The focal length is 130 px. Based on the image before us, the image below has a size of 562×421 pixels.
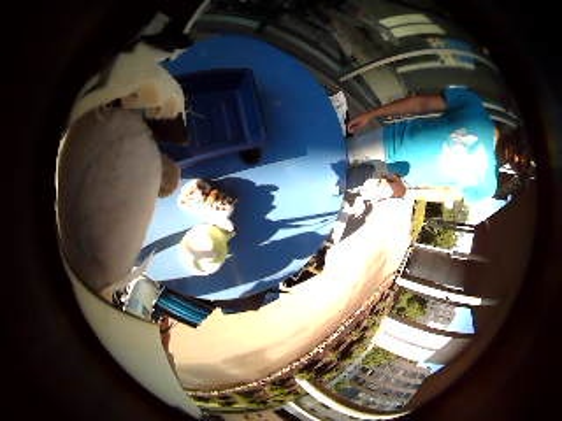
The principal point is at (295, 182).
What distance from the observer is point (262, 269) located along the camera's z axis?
1.513 ft

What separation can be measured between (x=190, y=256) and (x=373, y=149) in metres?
0.79

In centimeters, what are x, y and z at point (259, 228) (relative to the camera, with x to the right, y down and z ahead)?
(-12.1, 11.8, 44.1)

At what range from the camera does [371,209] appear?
2.61 m

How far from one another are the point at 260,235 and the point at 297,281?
1.07m

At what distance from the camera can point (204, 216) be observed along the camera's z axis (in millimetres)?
282

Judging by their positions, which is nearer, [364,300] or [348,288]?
[348,288]

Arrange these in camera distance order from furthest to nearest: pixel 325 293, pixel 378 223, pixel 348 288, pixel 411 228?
pixel 411 228
pixel 378 223
pixel 348 288
pixel 325 293

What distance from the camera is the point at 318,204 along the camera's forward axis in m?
0.60

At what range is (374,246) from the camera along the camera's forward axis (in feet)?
10.19

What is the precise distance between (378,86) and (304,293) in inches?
155.10

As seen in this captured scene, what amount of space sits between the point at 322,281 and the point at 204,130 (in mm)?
2440

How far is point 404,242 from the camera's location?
4995 mm

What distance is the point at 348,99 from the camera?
1.53m

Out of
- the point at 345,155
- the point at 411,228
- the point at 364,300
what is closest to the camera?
the point at 345,155

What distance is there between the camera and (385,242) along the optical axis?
11.933 ft

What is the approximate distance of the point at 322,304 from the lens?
207.7 centimetres

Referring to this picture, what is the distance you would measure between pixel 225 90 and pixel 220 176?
0.28m

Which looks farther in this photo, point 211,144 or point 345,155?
point 345,155

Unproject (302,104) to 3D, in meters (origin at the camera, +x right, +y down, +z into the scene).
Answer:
(0.037, -0.380, 0.492)

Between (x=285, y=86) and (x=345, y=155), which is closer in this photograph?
(x=285, y=86)

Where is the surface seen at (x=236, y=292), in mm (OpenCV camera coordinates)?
(-218, 367, 403)

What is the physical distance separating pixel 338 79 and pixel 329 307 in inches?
162.67
